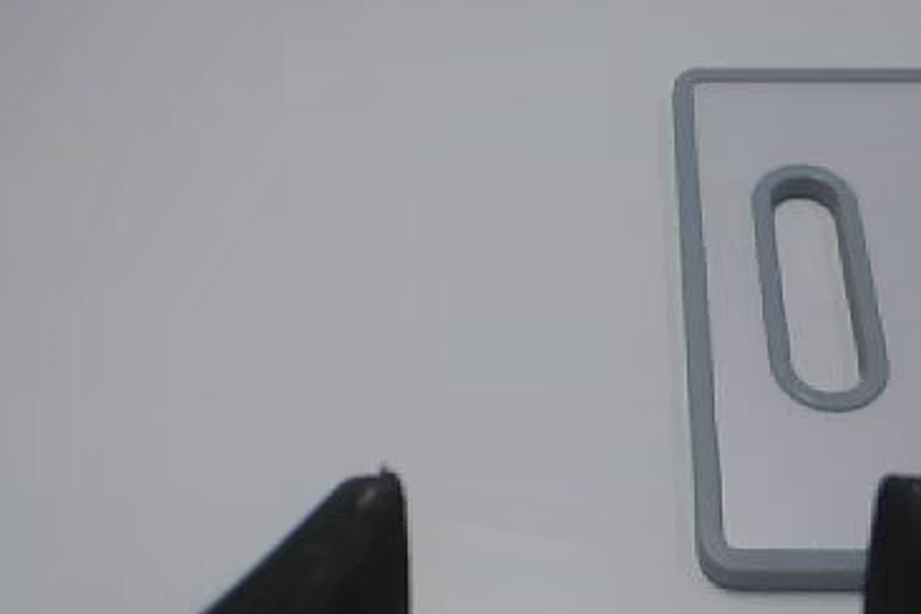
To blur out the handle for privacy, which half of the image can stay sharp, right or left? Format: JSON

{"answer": "left"}

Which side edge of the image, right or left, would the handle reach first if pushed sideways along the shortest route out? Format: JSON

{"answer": "right"}

